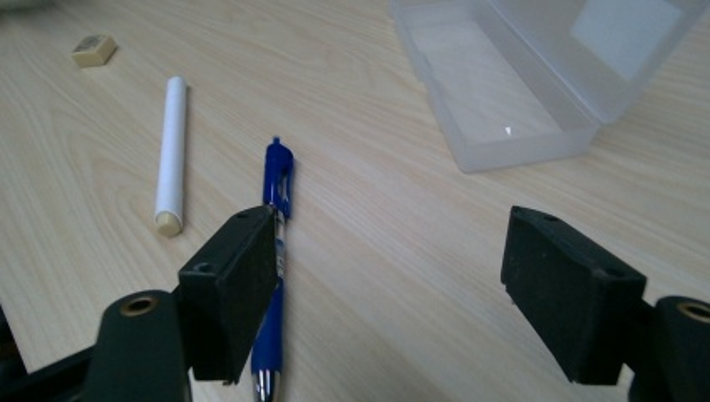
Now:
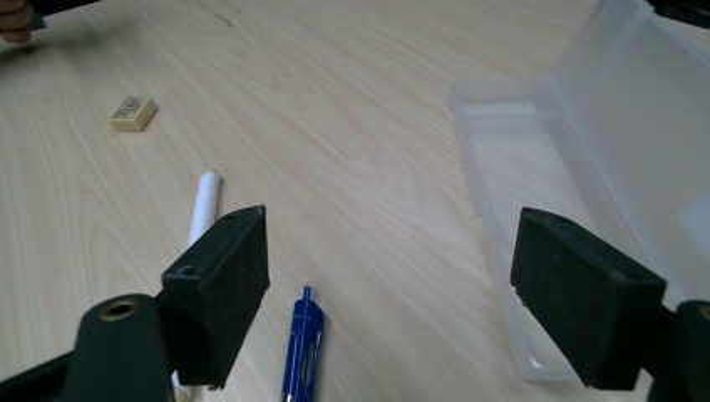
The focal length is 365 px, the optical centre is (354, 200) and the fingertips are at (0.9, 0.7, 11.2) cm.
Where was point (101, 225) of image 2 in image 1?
[76, 132]
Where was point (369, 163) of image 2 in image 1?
[321, 60]
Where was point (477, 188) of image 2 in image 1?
[419, 64]
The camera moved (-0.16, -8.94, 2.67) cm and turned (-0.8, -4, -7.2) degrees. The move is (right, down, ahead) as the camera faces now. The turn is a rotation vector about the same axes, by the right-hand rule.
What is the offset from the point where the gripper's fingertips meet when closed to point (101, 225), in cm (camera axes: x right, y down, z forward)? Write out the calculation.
Match in image 1: (76, 132)
Lens distortion: small
Without the rotation = (76, 132) rotated by (0.8, 4, 7.2) degrees = (124, 99)
Parallax in y = 99 − 225 = -126 px
Pixels from centre = 99 − 200 = -101 px
Depth = (focal length × move down − pixels from centre × move ahead) / parallax = (365 × (-8.94) − (-101) × 2.67) / (-126) = (-3263.1 − (-269.67)) / (-126) = -2993.43 / (-126) = 23.8 cm
Right of the camera ≈ -16.7 cm
Down from the camera ≈ 1.6 cm
From the fingertips = (right, down, depth) − fingertips = (-16.7, 1.6, 23.8) − (0.9, 0.7, 11.2) = (-17.6, 0.9, 12.6) cm
Would closing now pinch that exact spot? no
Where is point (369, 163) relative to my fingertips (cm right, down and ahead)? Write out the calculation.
Match in image 1: (321, 60)
Lens distortion: small
Without the rotation = (321, 60) rotated by (0.8, 4, 7.2) degrees = (365, 53)
Parallax in y = 53 − 163 = -110 px
Pixels from centre = 53 − 200 = -147 px
Depth = (focal length × move down − pixels from centre × move ahead) / parallax = (365 × (-8.94) − (-147) × 2.67) / (-110) = (-3263.1 − (-392.49)) / (-110) = -2870.61 / (-110) = 26.1 cm
Right of the camera = (x − centre x) × depth / focal length = (369 − 354) × 26.1 / 365 = 1.1 cm
Down from the camera = (y − centre y) × depth / focal length = (163 − 200) × 26.1 / 365 = -2.6 cm
From the fingertips = (right, down, depth) − fingertips = (1.1, -2.6, 26.1) − (0.9, 0.7, 11.2) = (0.2, -3.3, 14.9) cm
Would closing now pinch that exact spot? no
